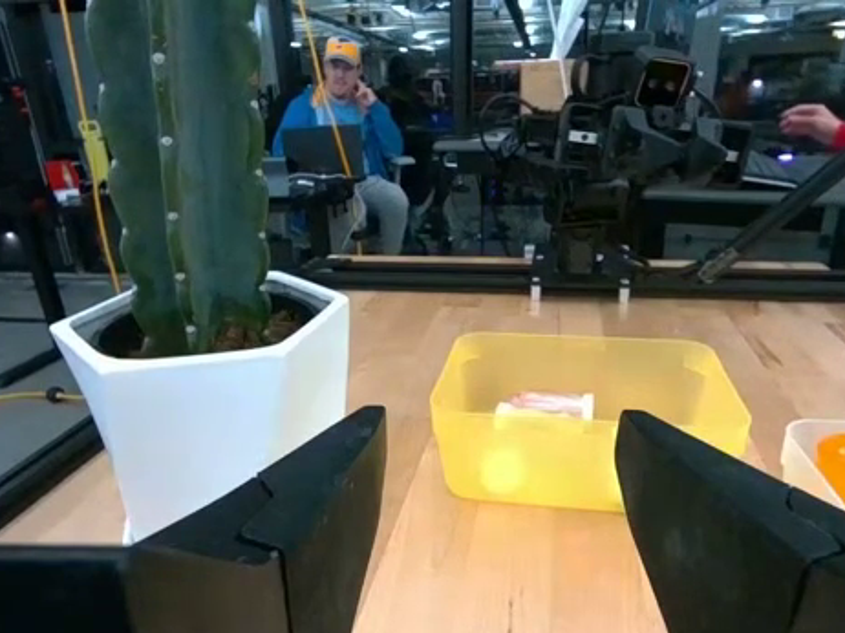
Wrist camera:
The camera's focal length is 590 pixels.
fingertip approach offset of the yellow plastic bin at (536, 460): 21.4 centimetres
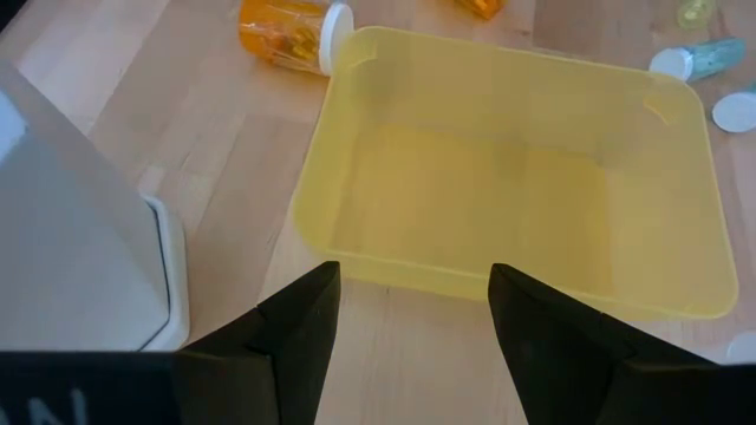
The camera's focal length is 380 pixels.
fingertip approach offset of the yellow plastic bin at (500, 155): 15.7 centimetres
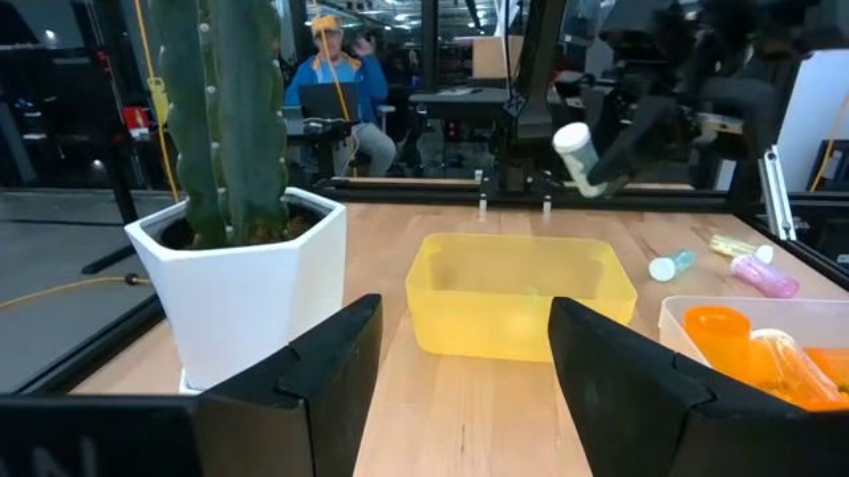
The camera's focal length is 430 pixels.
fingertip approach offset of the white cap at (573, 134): 25.7 centimetres
